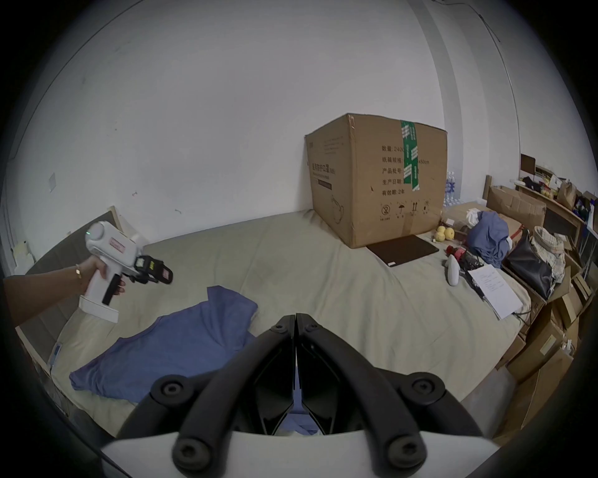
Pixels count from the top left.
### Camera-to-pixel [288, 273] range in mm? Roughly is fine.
~579 mm.

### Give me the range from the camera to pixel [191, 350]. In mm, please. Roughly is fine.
~315 mm.

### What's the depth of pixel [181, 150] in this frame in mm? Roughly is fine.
~872 mm.

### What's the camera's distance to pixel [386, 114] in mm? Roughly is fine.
~1004 mm.

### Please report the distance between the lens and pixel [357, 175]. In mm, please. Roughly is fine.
~559 mm.

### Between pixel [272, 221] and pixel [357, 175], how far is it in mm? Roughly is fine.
~617 mm.

